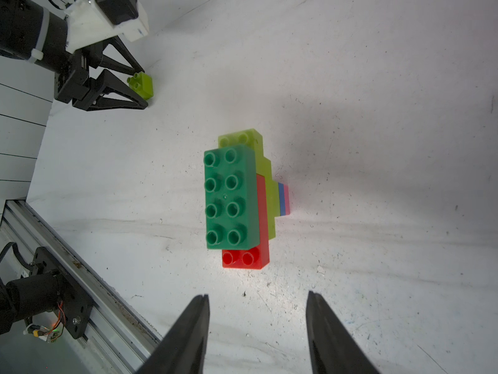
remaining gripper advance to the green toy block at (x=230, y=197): 6 cm
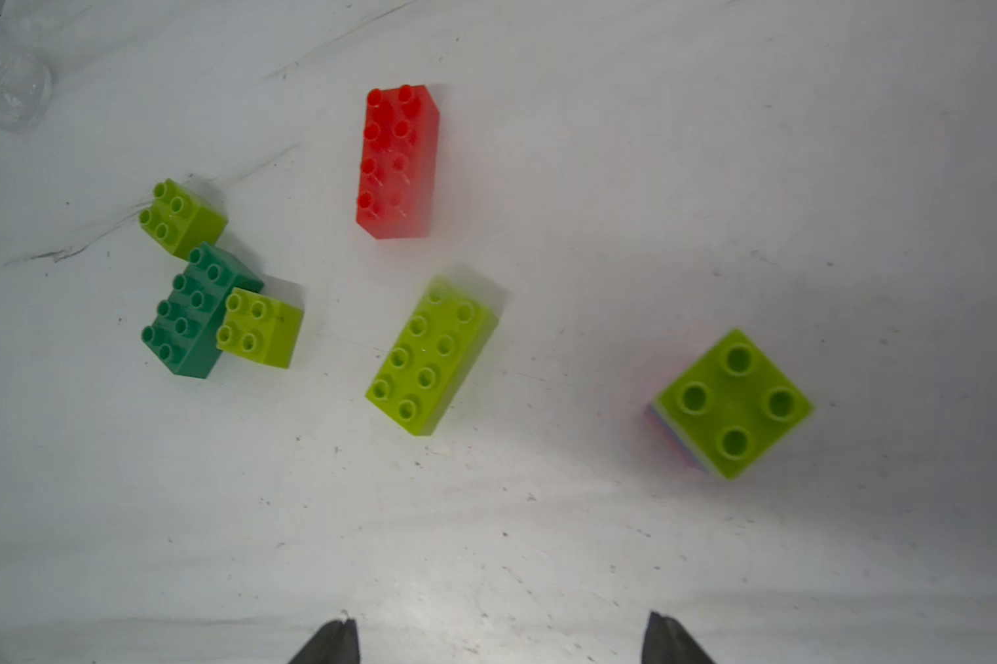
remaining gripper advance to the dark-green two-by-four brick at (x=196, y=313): 17 cm
